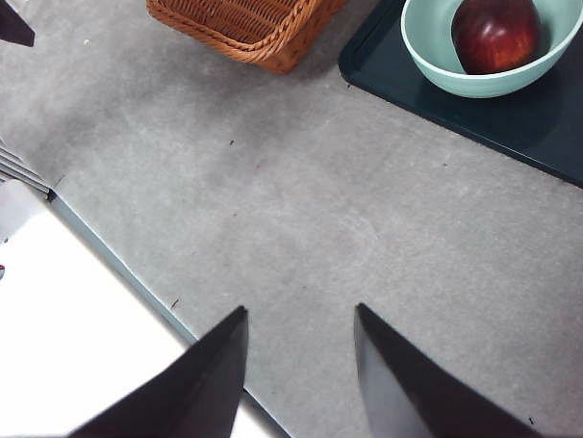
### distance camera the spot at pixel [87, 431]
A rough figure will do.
about 7 centimetres

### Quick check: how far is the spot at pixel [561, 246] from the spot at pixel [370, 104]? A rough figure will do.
about 19 centimetres

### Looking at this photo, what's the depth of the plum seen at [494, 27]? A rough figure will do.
about 30 centimetres

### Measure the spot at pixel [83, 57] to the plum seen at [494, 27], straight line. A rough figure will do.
about 48 centimetres

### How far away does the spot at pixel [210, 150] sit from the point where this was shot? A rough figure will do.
about 42 centimetres

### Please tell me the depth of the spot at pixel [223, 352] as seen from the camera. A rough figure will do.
about 9 centimetres

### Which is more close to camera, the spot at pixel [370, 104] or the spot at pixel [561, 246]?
the spot at pixel [561, 246]

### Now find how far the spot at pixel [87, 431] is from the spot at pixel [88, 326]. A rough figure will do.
about 37 centimetres

